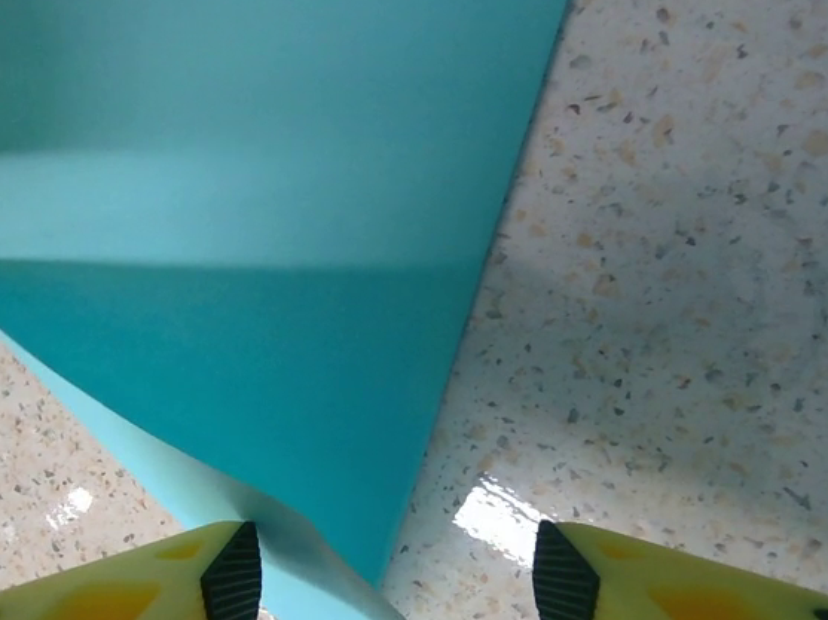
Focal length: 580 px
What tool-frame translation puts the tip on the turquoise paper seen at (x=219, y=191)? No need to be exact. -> left: 0.04 m, up: 0.04 m, forward: 0.07 m
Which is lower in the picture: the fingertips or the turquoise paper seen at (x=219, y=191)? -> the fingertips
